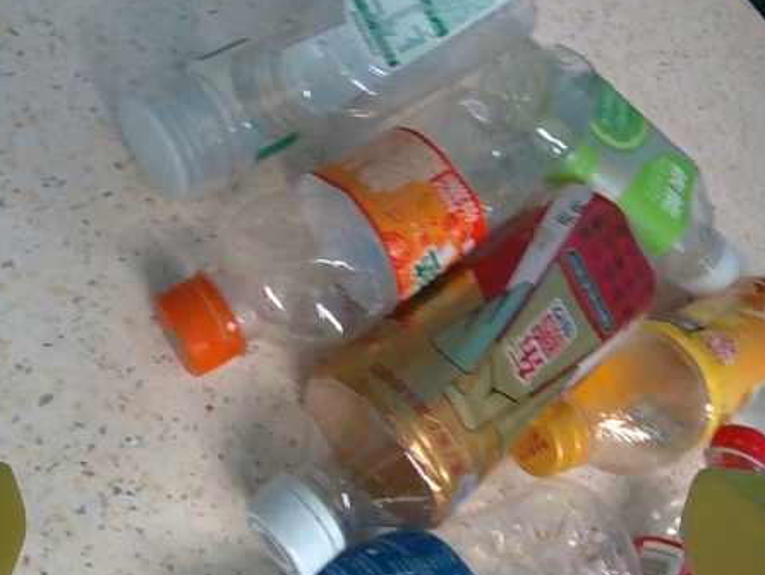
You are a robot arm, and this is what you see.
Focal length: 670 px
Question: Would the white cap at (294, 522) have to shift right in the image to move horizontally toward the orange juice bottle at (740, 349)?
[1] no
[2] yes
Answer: 2

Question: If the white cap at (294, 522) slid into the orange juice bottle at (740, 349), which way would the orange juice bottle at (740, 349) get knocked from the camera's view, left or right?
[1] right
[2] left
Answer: 1

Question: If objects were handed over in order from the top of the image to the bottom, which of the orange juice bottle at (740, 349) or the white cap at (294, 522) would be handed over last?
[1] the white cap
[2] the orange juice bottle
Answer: 1

